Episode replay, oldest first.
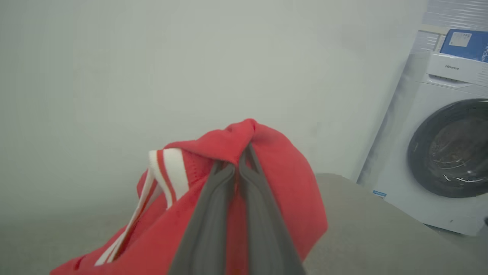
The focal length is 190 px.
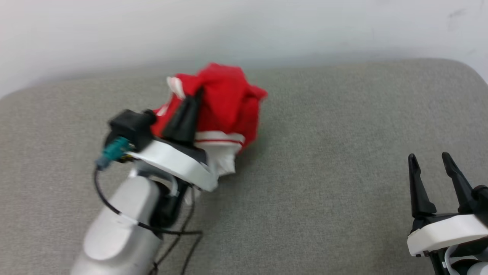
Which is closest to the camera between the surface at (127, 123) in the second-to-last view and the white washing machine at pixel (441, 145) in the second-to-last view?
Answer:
Should be the surface at (127, 123) in the second-to-last view.
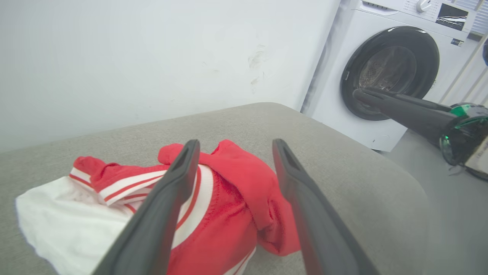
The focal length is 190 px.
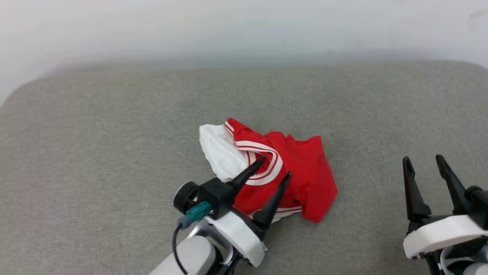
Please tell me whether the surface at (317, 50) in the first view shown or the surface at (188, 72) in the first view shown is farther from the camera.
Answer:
My answer is the surface at (317, 50) in the first view shown.
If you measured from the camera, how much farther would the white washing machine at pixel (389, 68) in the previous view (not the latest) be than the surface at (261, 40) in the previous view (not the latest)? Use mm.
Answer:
110 millimetres more distance.
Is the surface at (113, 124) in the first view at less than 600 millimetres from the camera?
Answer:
Yep.
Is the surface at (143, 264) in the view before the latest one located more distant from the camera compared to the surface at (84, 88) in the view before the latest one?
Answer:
Nope.
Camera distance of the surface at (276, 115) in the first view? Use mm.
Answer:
Close to 651 millimetres.
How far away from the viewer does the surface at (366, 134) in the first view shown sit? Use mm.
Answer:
844 millimetres or so.
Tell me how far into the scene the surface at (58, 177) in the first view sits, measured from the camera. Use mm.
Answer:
Its depth is about 416 millimetres.
